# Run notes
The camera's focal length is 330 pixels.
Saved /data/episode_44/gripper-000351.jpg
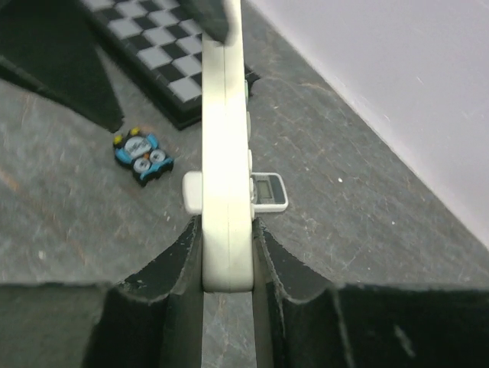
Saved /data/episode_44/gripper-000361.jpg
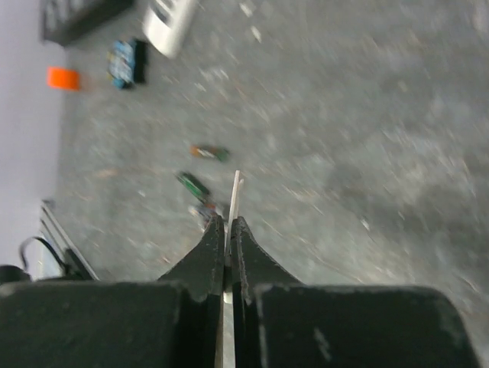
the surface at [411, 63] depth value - 170 millimeters
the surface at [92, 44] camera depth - 504 millimeters
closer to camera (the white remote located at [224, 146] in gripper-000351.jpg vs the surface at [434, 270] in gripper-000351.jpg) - The white remote located at [224, 146] in gripper-000351.jpg
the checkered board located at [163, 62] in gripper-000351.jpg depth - 462 millimeters
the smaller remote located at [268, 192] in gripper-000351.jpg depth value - 426 millimeters
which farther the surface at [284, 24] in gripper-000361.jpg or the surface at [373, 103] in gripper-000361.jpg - The surface at [284, 24] in gripper-000361.jpg
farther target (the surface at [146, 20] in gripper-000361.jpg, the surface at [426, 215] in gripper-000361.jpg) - The surface at [146, 20] in gripper-000361.jpg
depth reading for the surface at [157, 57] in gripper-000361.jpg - 357 millimeters
